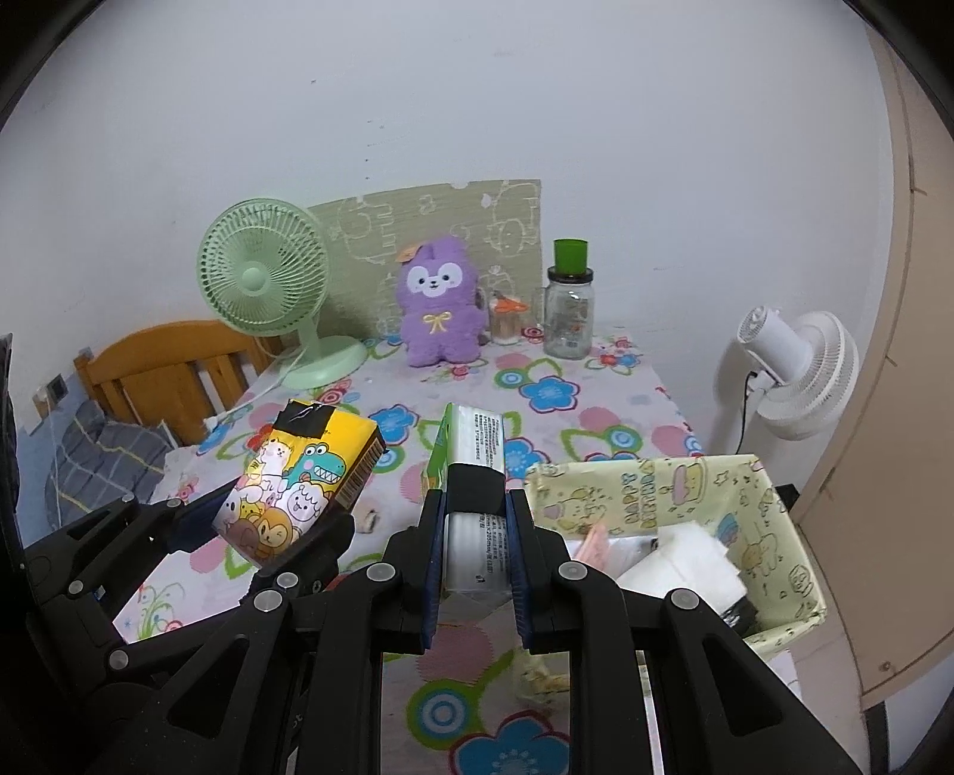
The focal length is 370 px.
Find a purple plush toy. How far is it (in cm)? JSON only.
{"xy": [442, 324], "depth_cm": 56.0}
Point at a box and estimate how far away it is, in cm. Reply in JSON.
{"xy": [319, 453], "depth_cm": 13.6}
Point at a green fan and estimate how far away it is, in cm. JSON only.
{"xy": [263, 254], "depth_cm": 40.5}
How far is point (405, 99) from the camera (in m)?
0.454
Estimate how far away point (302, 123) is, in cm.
46.3
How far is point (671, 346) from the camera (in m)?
0.708
